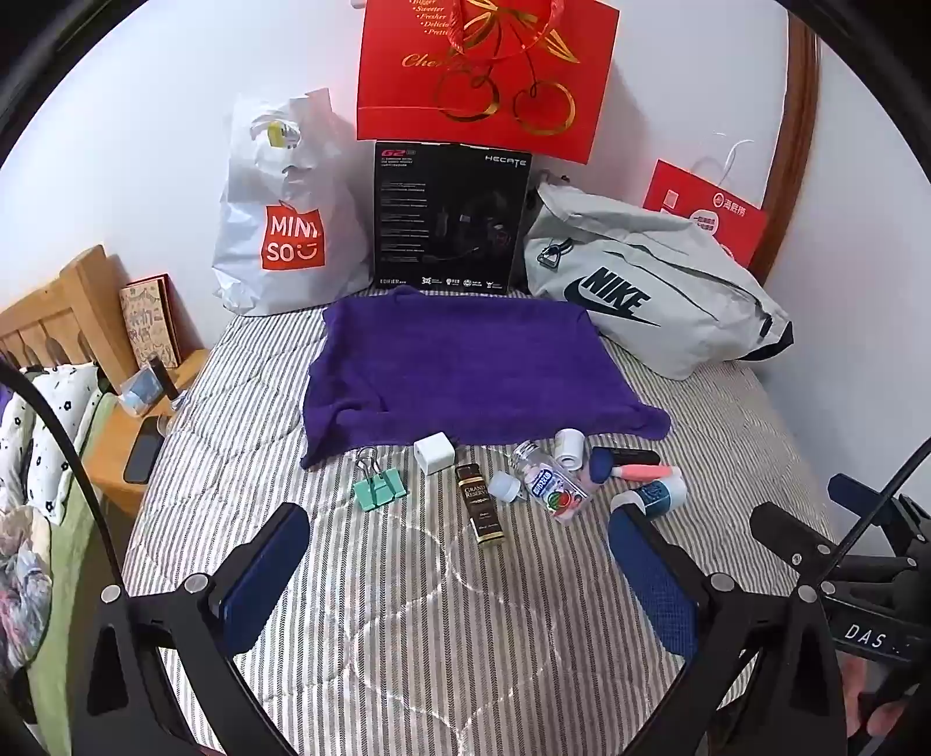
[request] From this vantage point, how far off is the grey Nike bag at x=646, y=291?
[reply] Depth: 0.410 m.
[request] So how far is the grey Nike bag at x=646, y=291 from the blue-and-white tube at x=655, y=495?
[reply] Straight line: 0.272 m.
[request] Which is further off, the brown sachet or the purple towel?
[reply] My answer is the purple towel.
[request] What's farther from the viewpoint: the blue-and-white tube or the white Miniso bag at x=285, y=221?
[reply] The white Miniso bag, it's more distant.
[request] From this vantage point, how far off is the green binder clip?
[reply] It's roughly 0.294 m from the lens.
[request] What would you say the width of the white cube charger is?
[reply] roughly 0.035 m
